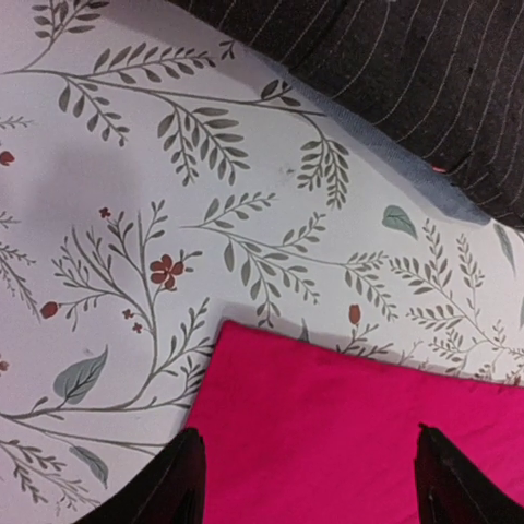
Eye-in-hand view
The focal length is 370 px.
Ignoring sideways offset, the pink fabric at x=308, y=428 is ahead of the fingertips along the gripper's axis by 0.053 meters.
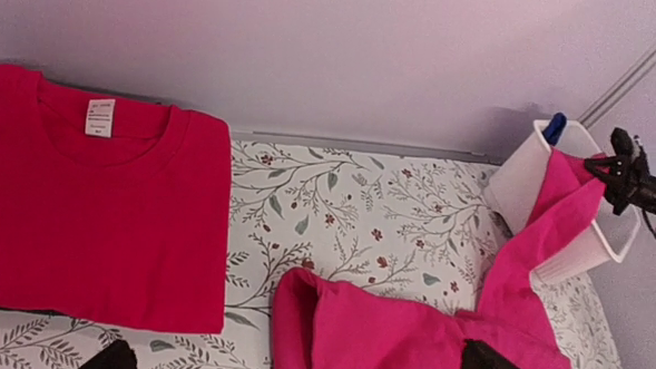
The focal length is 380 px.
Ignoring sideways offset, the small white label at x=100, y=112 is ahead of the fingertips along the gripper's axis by 0.237 meters.
